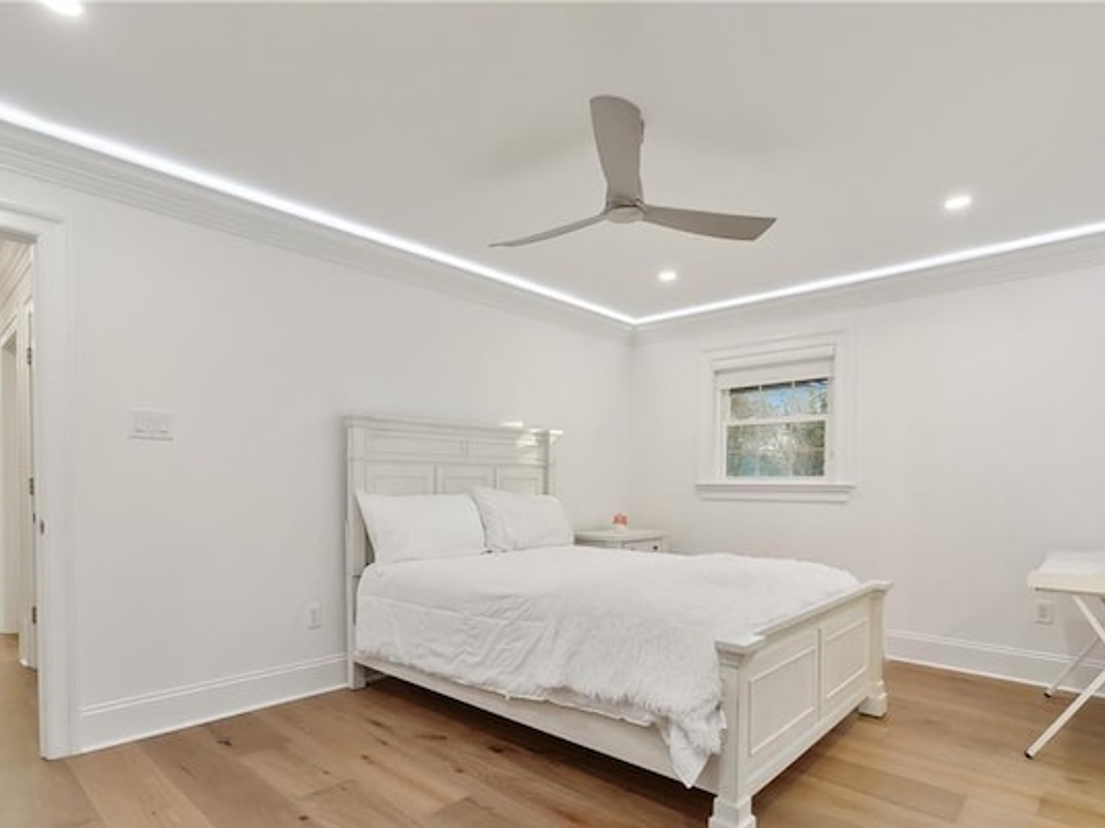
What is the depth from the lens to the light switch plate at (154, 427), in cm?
282.0
